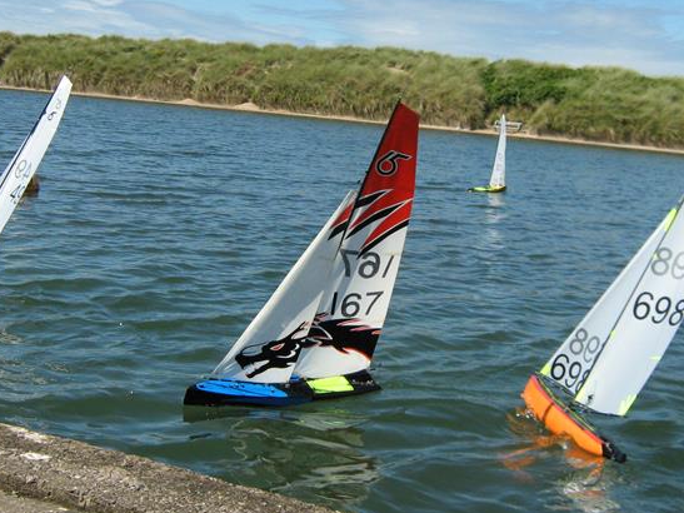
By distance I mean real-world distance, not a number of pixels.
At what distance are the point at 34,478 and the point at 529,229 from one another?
23215 mm

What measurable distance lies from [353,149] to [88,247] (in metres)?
32.5

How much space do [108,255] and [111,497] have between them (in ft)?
42.7

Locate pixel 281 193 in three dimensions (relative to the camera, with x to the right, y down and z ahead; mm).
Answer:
(-1924, -2033, 29850)

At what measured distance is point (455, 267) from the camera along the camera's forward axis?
774 inches

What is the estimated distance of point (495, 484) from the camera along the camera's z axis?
876 centimetres

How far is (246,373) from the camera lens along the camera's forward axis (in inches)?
393

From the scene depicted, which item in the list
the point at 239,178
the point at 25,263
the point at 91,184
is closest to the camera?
the point at 25,263

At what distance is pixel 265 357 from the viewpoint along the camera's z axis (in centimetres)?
998

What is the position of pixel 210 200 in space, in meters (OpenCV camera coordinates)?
(-3.70, -1.58, 26.33)

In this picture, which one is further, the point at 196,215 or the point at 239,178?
the point at 239,178

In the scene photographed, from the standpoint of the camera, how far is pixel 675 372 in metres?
13.2

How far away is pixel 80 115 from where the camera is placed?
54.4m

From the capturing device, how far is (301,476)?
27.9 feet

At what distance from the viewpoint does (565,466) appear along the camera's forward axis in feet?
30.6

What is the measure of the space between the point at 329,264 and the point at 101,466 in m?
5.19

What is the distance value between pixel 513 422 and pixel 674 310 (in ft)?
7.31

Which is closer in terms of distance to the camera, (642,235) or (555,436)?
(555,436)

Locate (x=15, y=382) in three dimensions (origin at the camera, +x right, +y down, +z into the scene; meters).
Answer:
(-3.55, 1.37, 10.26)

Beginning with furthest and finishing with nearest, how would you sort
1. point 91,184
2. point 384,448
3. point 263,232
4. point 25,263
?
point 91,184, point 263,232, point 25,263, point 384,448

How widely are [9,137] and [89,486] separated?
118 feet

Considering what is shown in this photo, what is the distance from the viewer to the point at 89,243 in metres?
18.2

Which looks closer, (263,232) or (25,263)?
(25,263)
